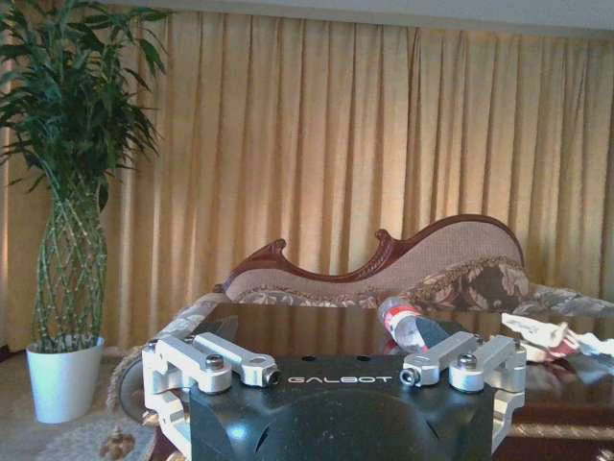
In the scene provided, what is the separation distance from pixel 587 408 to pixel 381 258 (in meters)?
1.619

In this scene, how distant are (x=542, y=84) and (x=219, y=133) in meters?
2.279

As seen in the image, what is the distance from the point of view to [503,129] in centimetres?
263.0

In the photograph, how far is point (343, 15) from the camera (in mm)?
2438

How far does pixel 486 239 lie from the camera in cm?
203.4

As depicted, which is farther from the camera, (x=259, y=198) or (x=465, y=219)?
(x=259, y=198)

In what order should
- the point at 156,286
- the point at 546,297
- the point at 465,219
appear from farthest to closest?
the point at 156,286
the point at 465,219
the point at 546,297

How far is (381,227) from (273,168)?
0.826 meters

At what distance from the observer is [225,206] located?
2.537 m

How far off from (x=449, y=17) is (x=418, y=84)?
0.421 m

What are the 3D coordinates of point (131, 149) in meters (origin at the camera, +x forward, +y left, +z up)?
(2.308, 1.082, 0.525)

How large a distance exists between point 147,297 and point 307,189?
1.296 meters

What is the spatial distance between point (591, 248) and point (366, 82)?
198.2 centimetres

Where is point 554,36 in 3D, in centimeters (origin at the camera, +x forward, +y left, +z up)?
(262.9, -173.4, 138.9)

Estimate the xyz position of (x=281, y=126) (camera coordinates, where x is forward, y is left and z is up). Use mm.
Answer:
(2535, 178, 729)

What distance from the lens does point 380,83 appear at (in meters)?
2.561

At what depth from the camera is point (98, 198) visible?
2009mm

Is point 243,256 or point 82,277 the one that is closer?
point 82,277

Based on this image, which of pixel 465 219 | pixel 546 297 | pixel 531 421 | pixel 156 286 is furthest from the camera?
pixel 156 286

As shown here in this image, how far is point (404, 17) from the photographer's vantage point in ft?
7.966

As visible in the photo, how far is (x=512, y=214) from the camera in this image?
2653 mm

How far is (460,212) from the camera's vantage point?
2.625 meters

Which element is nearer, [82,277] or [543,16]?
[82,277]
